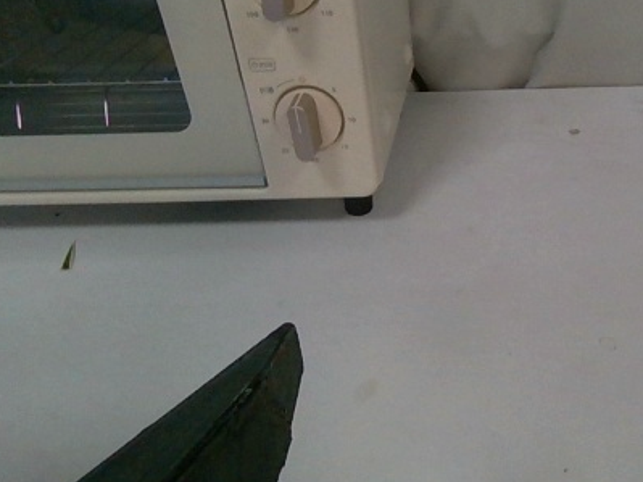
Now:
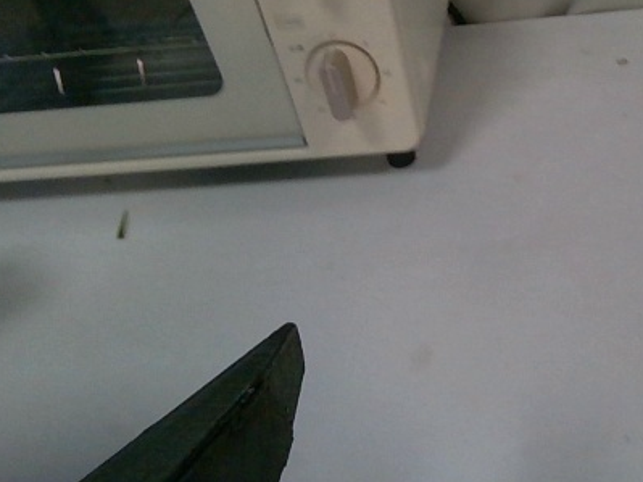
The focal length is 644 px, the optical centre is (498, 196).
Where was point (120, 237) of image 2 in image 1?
[64, 268]
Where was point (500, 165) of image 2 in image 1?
[454, 217]
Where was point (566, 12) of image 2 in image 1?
[523, 85]
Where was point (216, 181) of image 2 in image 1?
[171, 220]
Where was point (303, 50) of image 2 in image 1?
[273, 92]
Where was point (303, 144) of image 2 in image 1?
[264, 184]
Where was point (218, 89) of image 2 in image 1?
[184, 124]
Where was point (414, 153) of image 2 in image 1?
[372, 201]
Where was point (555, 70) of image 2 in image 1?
[511, 135]
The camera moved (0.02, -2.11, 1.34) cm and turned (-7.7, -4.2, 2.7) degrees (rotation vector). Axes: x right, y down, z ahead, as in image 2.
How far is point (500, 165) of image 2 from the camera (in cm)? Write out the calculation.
Same point in image 1: (454, 217)
Lens distortion: small
Without the rotation = (454, 217) rotated by (7.7, 4.2, -2.7) degrees = (500, 131)
Parallax in y = 131 - 165 = -34 px
Pixels from centre = 131 - 196 = -65 px
Depth = (focal length * move down - pixels from centre * move ahead) / parallax = (644 * (-2.11) - (-65) * 1.34) / (-34) = (-1358.84 - (-87.1)) / (-34) = -1271.74 / (-34) = 37.4 cm
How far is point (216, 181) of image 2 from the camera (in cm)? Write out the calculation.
Same point in image 1: (171, 220)
Lens distortion: small
Without the rotation = (171, 220) rotated by (7.7, 4.2, -2.7) degrees = (227, 148)
Parallax in y = 148 - 181 = -33 px
Pixels from centre = 148 - 196 = -48 px
Depth = (focal length * move down - pixels from centre * move ahead) / parallax = (644 * (-2.11) - (-48) * 1.34) / (-33) = (-1358.84 - (-64.32)) / (-33) = -1294.52 / (-33) = 39.2 cm
